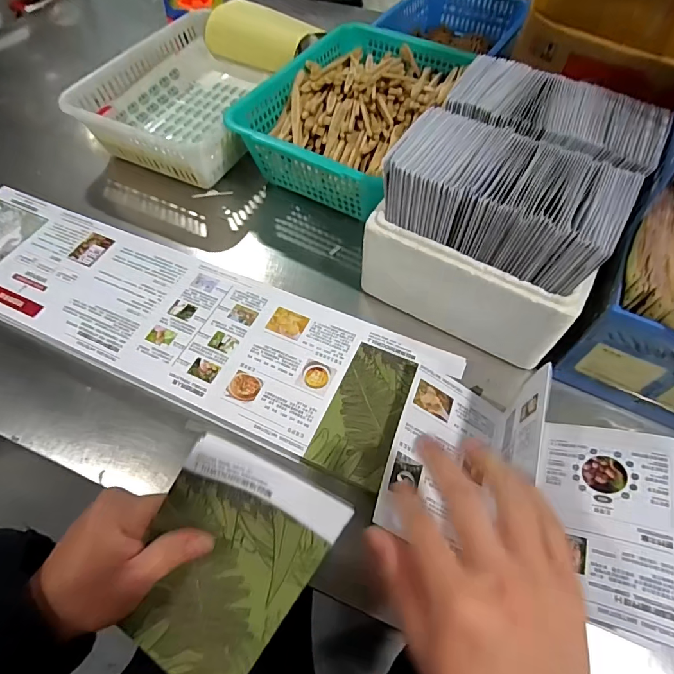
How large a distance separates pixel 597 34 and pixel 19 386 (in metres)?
0.784

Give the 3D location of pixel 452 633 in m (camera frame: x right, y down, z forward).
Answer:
(0.055, 0.143, 0.206)

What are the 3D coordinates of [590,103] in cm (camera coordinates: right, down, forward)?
(28.4, -26.2, 48.0)

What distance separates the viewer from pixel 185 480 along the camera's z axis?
0.937 ft

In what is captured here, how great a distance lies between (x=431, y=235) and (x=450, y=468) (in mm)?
266

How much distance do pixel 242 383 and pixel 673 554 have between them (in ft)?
1.314

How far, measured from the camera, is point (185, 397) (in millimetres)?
445

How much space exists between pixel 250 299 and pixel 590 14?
20.25 inches

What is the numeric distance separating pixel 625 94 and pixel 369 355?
0.417m

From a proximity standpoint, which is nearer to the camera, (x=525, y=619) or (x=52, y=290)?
(x=525, y=619)

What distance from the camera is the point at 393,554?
249mm

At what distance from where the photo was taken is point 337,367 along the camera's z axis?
461mm

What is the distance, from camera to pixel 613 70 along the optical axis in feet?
1.645

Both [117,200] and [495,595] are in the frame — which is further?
[117,200]

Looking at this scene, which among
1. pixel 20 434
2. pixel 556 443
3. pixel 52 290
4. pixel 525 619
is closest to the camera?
pixel 525 619

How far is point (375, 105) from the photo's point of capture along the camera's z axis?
0.658 meters

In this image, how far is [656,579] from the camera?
328mm

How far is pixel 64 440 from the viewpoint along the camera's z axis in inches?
18.30

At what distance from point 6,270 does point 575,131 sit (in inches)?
27.63

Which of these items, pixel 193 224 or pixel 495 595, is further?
pixel 193 224

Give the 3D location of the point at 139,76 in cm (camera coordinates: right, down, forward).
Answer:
(-34.0, -44.9, 73.7)

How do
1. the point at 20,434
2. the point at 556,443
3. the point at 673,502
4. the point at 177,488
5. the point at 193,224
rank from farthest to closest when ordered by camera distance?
the point at 193,224, the point at 20,434, the point at 556,443, the point at 673,502, the point at 177,488

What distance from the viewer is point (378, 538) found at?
26.1cm
